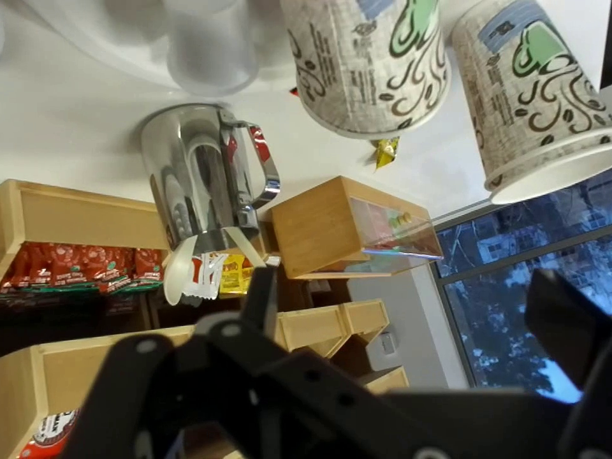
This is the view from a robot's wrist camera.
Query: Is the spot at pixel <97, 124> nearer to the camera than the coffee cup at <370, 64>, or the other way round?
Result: The coffee cup at <370, 64>.
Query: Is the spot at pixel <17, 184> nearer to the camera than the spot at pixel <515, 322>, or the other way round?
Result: The spot at pixel <17, 184>.
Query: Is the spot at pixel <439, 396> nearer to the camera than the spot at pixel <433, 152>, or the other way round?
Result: The spot at pixel <439, 396>.
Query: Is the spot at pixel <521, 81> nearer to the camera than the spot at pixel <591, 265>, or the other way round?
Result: The spot at pixel <521, 81>.
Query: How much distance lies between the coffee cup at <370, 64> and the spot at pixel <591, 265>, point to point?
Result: ~3128 mm.
